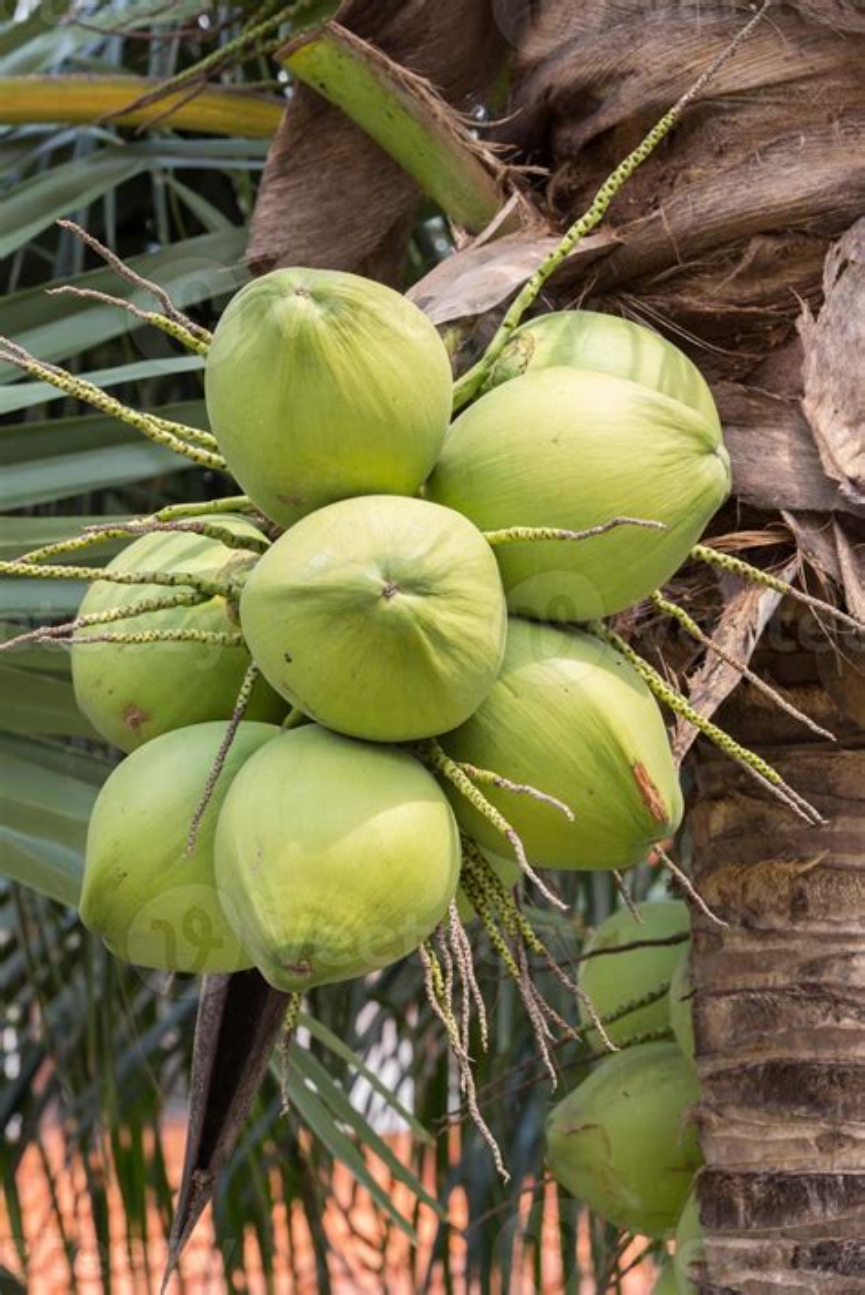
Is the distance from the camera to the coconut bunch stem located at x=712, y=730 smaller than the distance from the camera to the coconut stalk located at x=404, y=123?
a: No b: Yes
b
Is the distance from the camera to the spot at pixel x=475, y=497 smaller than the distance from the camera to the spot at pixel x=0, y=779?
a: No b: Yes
b
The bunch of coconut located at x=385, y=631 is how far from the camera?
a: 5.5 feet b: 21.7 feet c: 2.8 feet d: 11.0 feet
a
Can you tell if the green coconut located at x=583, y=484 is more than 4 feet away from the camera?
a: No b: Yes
b
